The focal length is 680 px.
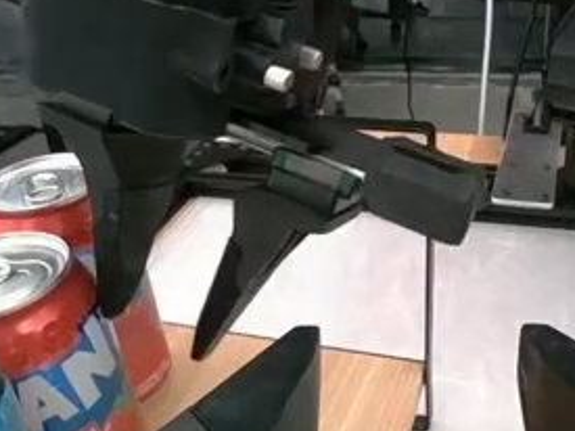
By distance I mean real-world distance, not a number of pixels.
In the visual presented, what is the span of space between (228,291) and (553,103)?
0.328 metres

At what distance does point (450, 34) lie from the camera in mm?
3098

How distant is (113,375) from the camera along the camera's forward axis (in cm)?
26.1

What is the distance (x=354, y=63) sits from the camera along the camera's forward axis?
10.248ft

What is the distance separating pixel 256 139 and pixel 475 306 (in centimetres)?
28.5

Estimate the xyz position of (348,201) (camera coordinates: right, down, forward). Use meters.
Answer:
(0.019, -0.004, 0.207)

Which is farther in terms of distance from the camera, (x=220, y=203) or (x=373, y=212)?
(x=220, y=203)

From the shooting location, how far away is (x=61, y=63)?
6.90 inches

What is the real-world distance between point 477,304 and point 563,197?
14.8 cm

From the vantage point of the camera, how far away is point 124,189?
0.754 ft

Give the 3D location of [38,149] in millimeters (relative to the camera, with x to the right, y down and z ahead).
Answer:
(-976, -259, 2791)

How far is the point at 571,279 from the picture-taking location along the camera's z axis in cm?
45.8

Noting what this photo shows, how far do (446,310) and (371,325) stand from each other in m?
0.052

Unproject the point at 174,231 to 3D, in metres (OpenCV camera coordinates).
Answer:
(-0.092, 0.013, 0.573)

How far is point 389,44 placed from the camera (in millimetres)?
3190

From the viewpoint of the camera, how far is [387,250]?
516mm

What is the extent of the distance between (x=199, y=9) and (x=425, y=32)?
317.3cm

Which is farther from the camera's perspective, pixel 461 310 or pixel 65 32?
pixel 461 310

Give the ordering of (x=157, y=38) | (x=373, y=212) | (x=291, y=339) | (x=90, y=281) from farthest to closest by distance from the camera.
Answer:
(x=90, y=281)
(x=373, y=212)
(x=157, y=38)
(x=291, y=339)

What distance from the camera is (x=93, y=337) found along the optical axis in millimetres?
248

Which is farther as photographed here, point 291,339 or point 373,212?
point 373,212

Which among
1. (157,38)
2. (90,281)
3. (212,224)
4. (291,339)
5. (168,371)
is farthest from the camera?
(212,224)

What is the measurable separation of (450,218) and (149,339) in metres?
0.190
